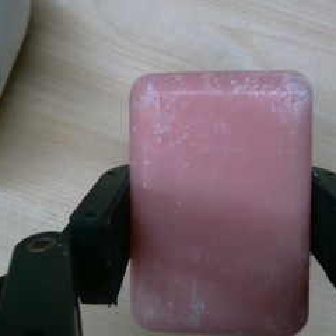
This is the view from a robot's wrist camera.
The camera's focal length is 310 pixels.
Q: i need the depth for point x=156, y=207
A: 7.3 inches
B: 3.3 inches
A: B
Q: Is it point x=189, y=154 or point x=25, y=165 that's farther from the camera?
A: point x=25, y=165
B: point x=189, y=154
A: A
Q: Q: distance between point x=41, y=27 and point x=195, y=203?
A: 9.8 inches
B: 5.3 inches
A: B
